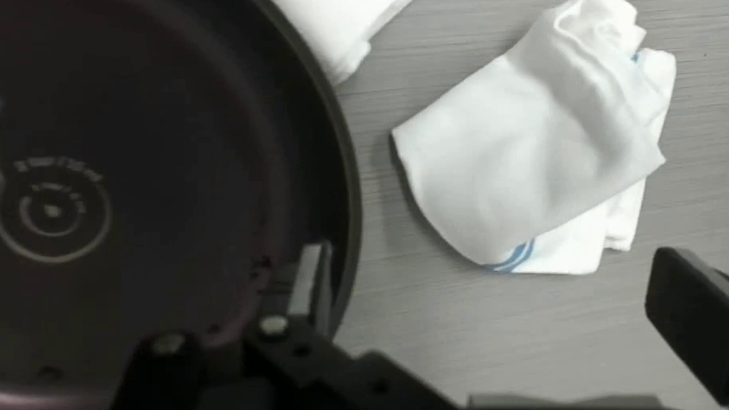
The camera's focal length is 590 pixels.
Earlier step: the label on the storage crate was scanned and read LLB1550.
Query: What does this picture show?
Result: It shows a dark round pan next to folded white cloths on a grey surface, with parts of a gripper at the edges.
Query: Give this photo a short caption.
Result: Dark pan beside white cloths
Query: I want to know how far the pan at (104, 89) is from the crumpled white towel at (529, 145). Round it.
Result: They're about 24 centimetres apart.
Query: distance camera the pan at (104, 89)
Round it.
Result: I'd estimate 30 centimetres.
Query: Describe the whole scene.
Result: A dark pan with circular markings inside fills the left side of the view. To its right, a white cloth with blue stripes lies loosely folded on a grey surface, and part of another white cloth shows at the top. Black gripper parts reach in at the bottom and the right edge.
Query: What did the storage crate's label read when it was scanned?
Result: The storage crate's label read LLB1550.
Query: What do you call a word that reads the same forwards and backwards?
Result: A palindrome
